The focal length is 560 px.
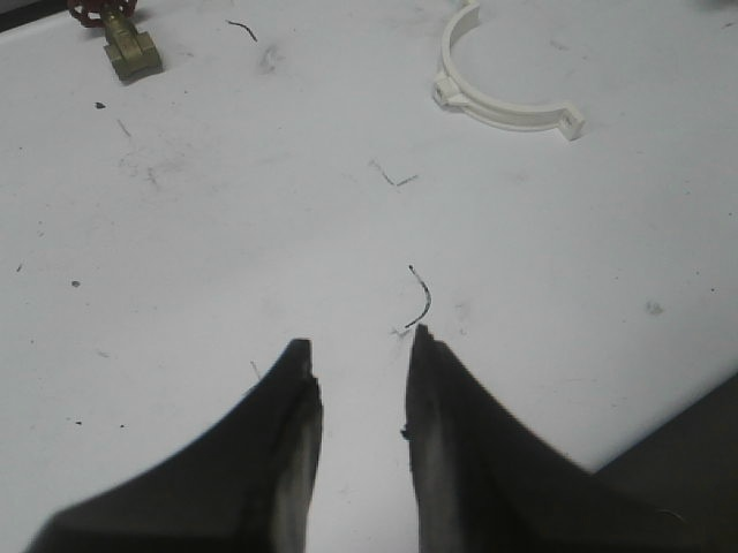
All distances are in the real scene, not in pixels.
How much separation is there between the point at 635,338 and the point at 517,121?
0.17 meters

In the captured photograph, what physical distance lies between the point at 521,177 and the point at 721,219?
131 millimetres

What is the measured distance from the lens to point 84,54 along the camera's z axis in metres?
0.44

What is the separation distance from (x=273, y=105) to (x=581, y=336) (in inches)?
10.51

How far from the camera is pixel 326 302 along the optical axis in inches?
13.57

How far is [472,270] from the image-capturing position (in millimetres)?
357

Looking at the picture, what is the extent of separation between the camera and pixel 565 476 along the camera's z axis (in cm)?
7.2

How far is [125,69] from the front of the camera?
0.42 m

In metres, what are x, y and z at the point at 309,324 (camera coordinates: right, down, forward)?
(-0.036, 0.044, 0.337)

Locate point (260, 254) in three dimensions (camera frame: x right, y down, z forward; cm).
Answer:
(-7.0, 0.2, 36.0)

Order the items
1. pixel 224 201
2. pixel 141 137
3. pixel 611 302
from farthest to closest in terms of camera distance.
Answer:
pixel 141 137, pixel 224 201, pixel 611 302

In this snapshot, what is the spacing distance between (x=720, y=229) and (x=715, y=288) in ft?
0.15

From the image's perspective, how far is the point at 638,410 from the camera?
315 mm

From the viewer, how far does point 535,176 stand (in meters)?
0.39

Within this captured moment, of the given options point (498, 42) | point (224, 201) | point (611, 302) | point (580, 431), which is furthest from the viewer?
point (498, 42)

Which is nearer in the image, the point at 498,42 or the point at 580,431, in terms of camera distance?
the point at 580,431

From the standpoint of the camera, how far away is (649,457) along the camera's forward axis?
30.3 centimetres

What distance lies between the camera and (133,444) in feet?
0.99

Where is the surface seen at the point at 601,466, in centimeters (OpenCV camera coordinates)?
(12.2, 11.3, 30.0)

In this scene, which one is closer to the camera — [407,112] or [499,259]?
[499,259]

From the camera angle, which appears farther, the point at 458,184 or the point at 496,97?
the point at 496,97

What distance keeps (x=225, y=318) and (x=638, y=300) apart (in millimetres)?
251

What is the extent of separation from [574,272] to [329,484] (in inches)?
7.65
